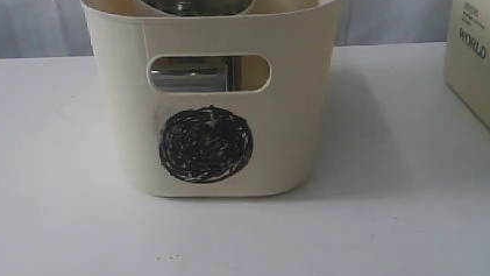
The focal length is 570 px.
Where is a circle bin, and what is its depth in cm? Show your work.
Position in the image: (245, 141)
Edge pixels: (100, 80), (327, 80)
Size in pixels = 327 - 100 = 227 px
Real size ≈ 15.7 cm
Depth = focal length * real size / size in pixels = 570 * 15.7 / 227 = 39.4 cm
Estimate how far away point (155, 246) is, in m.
0.40
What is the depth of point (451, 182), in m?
0.45
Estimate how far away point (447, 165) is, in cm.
46.7
